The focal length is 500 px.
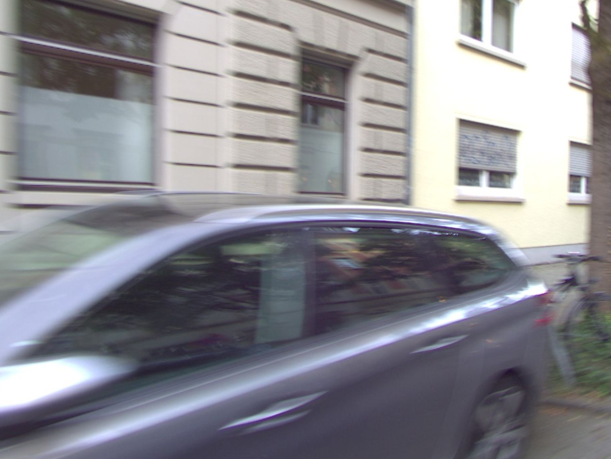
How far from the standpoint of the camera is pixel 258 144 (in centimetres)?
659

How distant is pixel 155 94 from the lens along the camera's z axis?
20.5 ft

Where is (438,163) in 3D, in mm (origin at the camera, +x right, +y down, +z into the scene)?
(2412, -1146, 8833)

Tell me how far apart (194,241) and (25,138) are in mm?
4796

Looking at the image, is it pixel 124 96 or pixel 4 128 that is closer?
pixel 4 128

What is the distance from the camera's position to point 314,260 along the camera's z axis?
3.39m

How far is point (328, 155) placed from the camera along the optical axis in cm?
767

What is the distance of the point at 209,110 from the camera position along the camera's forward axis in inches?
251

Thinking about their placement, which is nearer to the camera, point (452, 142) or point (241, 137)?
point (241, 137)

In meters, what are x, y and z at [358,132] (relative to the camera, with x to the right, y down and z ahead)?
(0.81, -1.42, 7.57)

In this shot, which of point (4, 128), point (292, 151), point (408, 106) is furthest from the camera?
point (408, 106)

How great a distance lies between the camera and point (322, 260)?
3395 mm

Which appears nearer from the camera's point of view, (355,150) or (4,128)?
(4,128)

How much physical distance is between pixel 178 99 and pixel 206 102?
35cm

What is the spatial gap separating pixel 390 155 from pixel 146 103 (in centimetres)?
364

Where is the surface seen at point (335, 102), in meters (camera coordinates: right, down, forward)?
(0.47, -1.85, 7.58)

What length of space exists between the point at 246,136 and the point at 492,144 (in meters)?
5.65

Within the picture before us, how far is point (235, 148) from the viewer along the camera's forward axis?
6414 millimetres

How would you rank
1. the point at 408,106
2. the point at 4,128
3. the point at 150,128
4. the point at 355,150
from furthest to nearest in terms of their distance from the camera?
the point at 408,106 → the point at 355,150 → the point at 150,128 → the point at 4,128

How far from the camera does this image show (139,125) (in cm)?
625

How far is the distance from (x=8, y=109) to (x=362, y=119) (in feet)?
14.5

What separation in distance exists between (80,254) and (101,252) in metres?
0.08

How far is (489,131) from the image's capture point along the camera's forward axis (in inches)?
387
